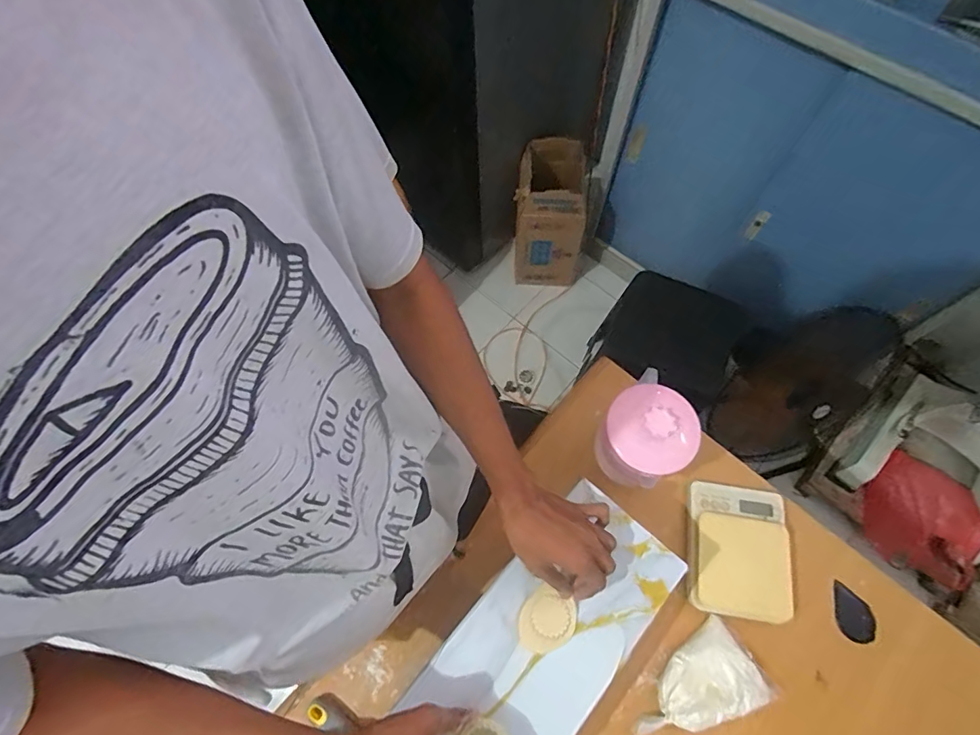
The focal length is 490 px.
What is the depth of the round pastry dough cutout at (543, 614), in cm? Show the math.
Edges: (541, 582), (541, 655)
True size ≈ 8.2 cm
Size in the image = 655 − 582 = 73 px
Distance = focal length × true size / size in the image = 490 × 8.2 / 73 = 55.0 cm
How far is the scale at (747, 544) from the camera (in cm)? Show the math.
Edges: (739, 487), (739, 618)
True size ≈ 18.9 cm
Size in the image = 618 − 487 = 131 px
Distance = focal length × true size / size in the image = 490 × 18.9 / 131 = 70.7 cm
